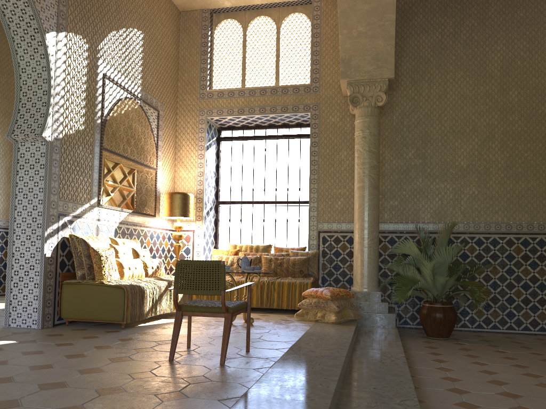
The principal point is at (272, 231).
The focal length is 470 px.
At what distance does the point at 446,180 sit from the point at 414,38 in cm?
362

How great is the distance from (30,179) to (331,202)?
6779 millimetres

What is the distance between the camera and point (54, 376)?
4.78m

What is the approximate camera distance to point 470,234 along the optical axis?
11.1 m

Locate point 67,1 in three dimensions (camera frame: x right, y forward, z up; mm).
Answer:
(-3615, 8304, 4032)

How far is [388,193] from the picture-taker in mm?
11524

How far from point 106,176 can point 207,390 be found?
6.88 m

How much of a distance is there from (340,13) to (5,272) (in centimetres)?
1142

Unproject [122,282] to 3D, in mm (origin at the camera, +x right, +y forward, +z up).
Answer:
(-2620, 8241, -903)

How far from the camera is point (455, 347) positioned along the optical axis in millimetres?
8907

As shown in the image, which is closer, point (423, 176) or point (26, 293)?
point (26, 293)

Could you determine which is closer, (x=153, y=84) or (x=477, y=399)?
(x=477, y=399)

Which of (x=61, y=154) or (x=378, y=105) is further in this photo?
(x=378, y=105)

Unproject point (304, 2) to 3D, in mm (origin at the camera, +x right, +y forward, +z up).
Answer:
(822, 12442, 6014)

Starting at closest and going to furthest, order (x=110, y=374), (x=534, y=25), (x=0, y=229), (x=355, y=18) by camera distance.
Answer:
1. (x=110, y=374)
2. (x=355, y=18)
3. (x=534, y=25)
4. (x=0, y=229)

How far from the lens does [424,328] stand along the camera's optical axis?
32.4 ft

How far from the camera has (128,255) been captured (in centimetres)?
932

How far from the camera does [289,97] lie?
12204mm

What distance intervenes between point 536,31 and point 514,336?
706 centimetres

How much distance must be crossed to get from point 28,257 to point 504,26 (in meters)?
11.4

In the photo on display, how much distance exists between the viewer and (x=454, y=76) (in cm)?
1136

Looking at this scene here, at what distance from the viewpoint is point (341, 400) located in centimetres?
480

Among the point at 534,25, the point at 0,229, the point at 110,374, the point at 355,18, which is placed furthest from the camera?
the point at 0,229
